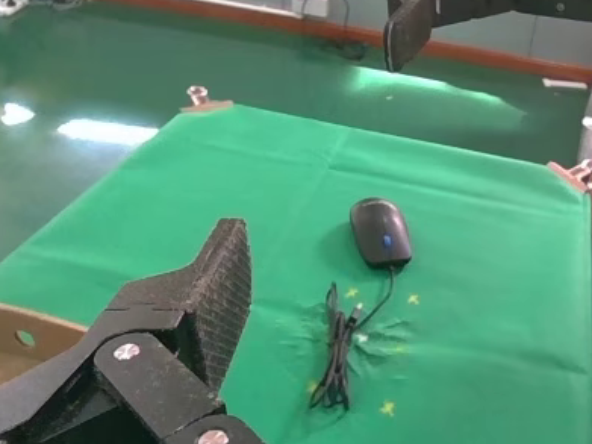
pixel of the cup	no cup in this image
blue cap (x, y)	not found
